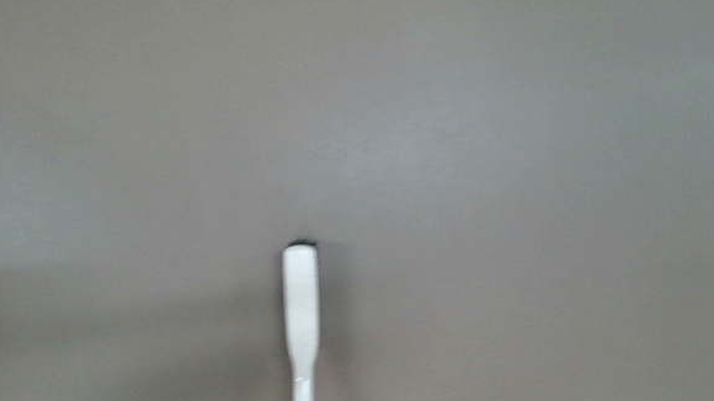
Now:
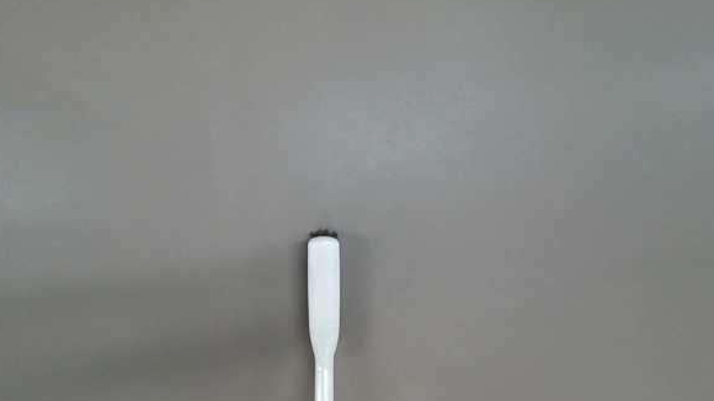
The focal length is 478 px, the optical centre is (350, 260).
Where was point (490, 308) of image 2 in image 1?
[476, 317]
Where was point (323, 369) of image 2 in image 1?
[301, 380]
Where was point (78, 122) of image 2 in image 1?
[60, 136]
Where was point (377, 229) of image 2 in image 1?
[356, 237]
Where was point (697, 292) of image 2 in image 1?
[696, 299]
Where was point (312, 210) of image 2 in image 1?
[290, 220]
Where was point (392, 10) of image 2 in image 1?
[366, 18]
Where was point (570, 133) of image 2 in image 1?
[554, 136]
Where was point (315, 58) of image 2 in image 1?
[291, 68]
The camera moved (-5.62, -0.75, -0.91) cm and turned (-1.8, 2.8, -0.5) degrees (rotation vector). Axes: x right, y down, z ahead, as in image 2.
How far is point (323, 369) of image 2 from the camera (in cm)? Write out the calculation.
Same point in image 1: (301, 380)
Lens distortion: small
Corrected for the turn = (301, 380) rotated by (1.8, -2.8, 0.5) degrees = (277, 364)
Parallax in x = 277 − 323 = -46 px
Pixels from centre = 277 − 350 = -73 px
Depth = (focal length × move right − pixels from centre × move ahead) / parallax = (478 × (-5.62) − (-73) × (-0.91)) / (-46) = (-2686.36 − 66.43) / (-46) = -2752.79 / (-46) = 59.8 cm
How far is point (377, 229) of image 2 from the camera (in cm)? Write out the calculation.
Same point in image 1: (356, 237)
Lens distortion: small
Corrected for the turn = (356, 237) rotated by (1.8, -2.8, 0.5) degrees = (333, 222)
Parallax in x = 333 − 377 = -44 px
Pixels from centre = 333 − 350 = -17 px
Depth = (focal length × move right − pixels from centre × move ahead) / parallax = (478 × (-5.62) − (-17) × (-0.91)) / (-44) = (-2686.36 − 15.47) / (-44) = -2701.83 / (-44) = 61.4 cm
